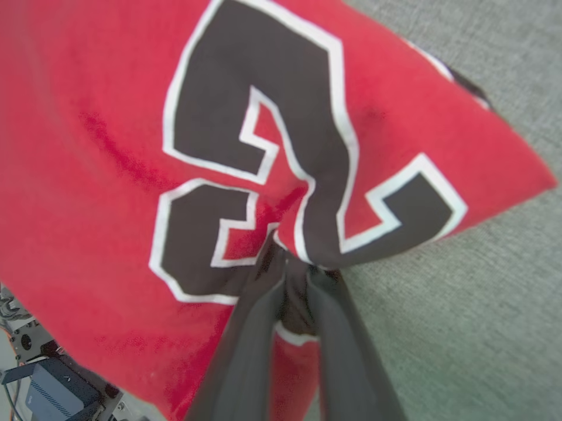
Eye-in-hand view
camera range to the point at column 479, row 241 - 8.3 cm
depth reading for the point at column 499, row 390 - 8.4 cm
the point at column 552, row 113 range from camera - 7.6 cm
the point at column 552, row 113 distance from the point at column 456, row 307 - 6.1 cm
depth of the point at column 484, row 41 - 8.0 cm
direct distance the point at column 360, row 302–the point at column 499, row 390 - 4.8 cm
